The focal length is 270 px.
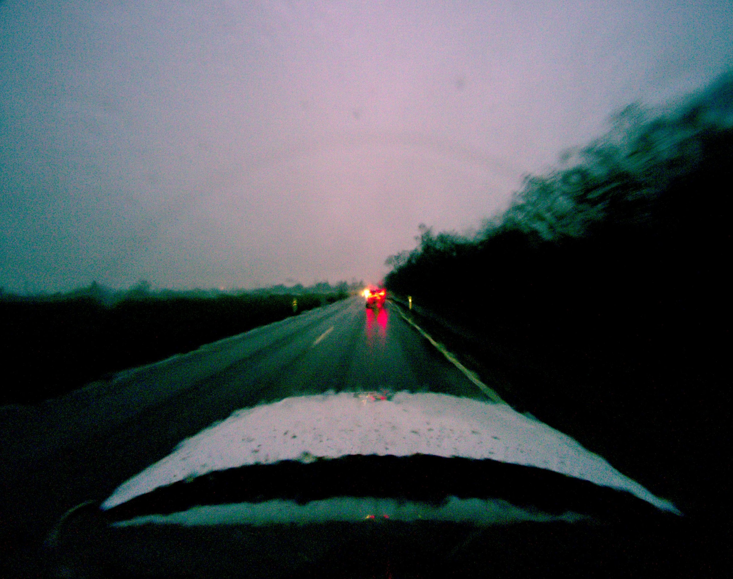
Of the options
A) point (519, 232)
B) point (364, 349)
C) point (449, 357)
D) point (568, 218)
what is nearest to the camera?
point (449, 357)

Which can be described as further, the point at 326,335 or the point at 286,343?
the point at 326,335

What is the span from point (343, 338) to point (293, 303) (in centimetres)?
1320

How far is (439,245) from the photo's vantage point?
30.0m

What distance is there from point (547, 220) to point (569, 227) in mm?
1392

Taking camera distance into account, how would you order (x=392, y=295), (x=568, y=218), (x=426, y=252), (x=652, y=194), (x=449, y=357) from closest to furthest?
1. (x=449, y=357)
2. (x=652, y=194)
3. (x=568, y=218)
4. (x=392, y=295)
5. (x=426, y=252)

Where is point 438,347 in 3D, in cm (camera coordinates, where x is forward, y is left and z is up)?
(717, -175, -154)

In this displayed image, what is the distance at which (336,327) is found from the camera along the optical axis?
11.2m

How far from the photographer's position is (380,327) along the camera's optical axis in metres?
23.8

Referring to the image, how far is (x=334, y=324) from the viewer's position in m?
11.5

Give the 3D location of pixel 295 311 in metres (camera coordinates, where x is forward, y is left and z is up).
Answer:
(20.77, 5.76, -1.73)

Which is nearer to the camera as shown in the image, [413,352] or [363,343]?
[413,352]

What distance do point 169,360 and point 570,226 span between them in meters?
14.4

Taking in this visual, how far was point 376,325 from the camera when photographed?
23715 mm

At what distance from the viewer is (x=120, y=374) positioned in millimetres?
5827

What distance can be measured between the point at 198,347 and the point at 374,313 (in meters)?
16.3

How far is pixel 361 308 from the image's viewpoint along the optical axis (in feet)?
78.3

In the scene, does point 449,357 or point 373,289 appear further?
point 373,289

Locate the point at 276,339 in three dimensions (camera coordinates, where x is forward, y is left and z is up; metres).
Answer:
(8.85, 3.06, -1.65)

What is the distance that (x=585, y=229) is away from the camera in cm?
1010

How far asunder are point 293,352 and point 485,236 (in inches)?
589

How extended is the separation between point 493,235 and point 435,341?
13185 millimetres

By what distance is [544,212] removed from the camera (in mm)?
11328
